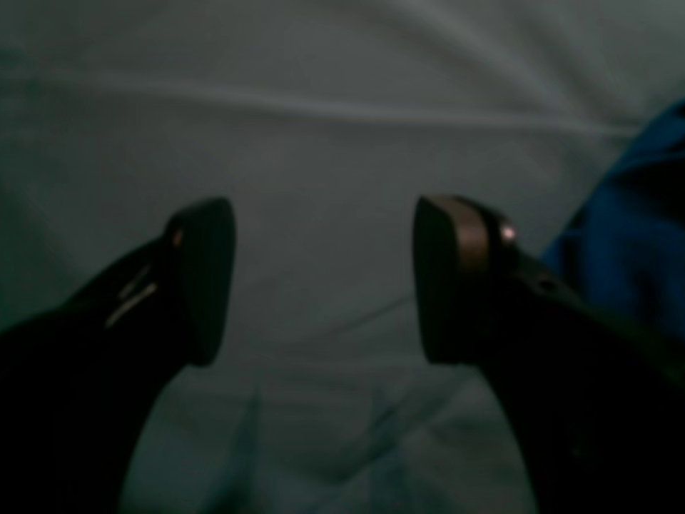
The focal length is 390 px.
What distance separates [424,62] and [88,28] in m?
0.177

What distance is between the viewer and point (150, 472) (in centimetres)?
17.8

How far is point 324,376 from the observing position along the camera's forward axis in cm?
19.6

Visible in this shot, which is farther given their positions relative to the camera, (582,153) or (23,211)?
(582,153)

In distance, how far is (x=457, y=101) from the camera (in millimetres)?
222

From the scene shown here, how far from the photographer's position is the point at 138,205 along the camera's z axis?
0.189 m

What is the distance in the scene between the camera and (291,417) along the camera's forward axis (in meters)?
0.191

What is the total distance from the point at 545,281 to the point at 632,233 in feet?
0.533

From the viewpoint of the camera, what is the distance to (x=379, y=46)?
218 millimetres

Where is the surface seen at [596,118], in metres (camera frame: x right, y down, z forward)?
(0.153, -0.083, 0.235)

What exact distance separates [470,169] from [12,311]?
9.47 inches

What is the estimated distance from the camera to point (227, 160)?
198 millimetres

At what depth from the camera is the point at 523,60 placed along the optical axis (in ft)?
0.759

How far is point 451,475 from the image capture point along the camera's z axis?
0.200 metres

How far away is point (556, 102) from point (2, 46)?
0.977 ft

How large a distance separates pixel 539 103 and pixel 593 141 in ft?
0.133

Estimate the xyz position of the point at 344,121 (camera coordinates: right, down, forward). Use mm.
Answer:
(1, -73, 211)

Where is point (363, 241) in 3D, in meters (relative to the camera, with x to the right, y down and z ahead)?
(0.011, -0.008, 0.206)

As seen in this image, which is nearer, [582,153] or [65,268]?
[65,268]

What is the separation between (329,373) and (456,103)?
0.165 meters
